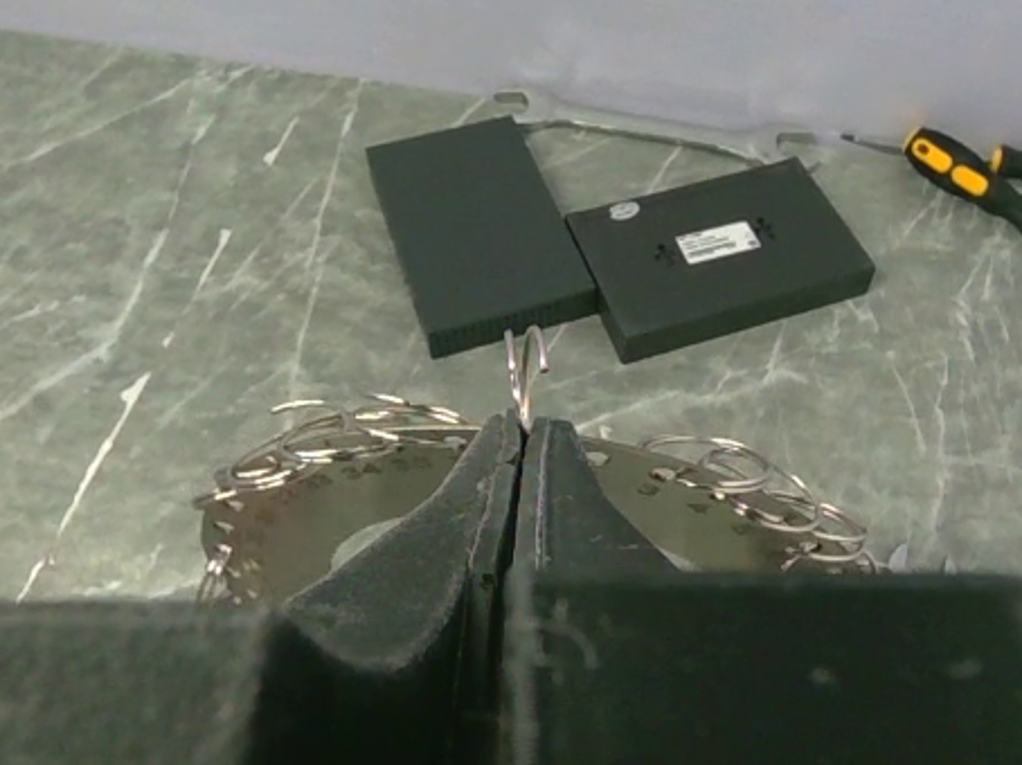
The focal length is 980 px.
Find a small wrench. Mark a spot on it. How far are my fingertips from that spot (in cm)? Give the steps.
Where the fingertips would meet: at (533, 438), depth ≈ 14.9 cm
Small wrench: at (755, 145), depth ≈ 66.3 cm
Forward = object depth - fingertip depth = 66.3 - 14.9 = 51.4 cm
Right of the fingertips ≈ 13.0 cm
Down from the fingertips ≈ -13.4 cm
Total distance = √(forward² + right² + down²) = √(51.4² + 13.0² + (-13.4)²) = 54.7 cm
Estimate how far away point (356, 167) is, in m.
0.655
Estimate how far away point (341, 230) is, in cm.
61.9
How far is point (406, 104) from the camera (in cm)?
69.5
